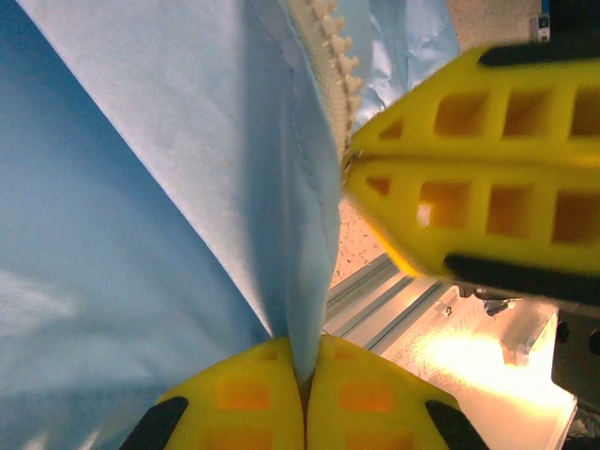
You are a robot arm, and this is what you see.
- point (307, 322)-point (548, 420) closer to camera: point (307, 322)
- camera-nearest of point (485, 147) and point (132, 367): point (485, 147)
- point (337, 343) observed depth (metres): 0.08
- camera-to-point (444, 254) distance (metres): 0.07
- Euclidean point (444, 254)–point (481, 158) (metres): 0.02
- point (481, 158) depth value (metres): 0.07
